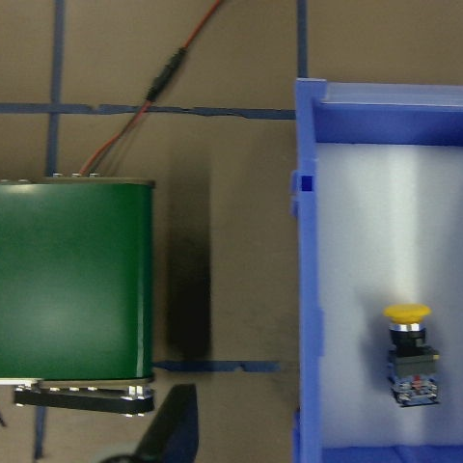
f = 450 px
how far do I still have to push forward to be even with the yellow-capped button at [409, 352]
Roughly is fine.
20 centimetres.
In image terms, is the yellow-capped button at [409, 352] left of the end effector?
No.
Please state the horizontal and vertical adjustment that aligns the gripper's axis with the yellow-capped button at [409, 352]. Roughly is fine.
8 centimetres to the right, then 6 centimetres down.
